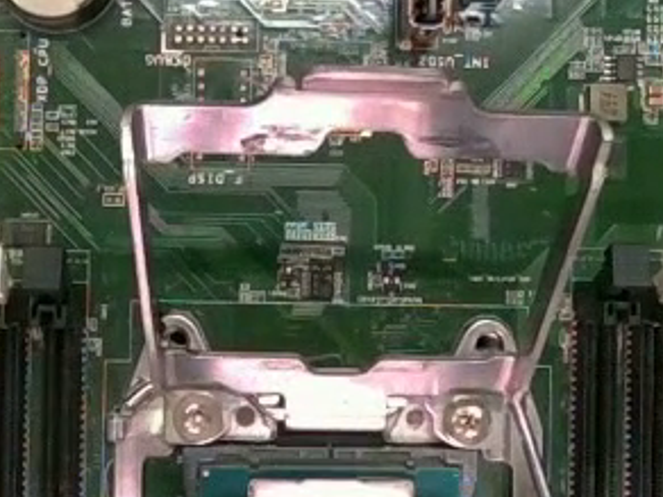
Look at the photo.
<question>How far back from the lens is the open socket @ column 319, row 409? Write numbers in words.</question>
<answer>Sixteen centimetres.</answer>
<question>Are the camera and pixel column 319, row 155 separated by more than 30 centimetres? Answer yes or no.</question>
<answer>No.</answer>
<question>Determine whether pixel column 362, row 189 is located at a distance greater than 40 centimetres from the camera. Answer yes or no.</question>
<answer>No.</answer>
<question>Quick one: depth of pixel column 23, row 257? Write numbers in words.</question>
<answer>Fourteen centimetres.</answer>
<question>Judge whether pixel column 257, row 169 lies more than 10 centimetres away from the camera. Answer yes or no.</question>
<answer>Yes.</answer>
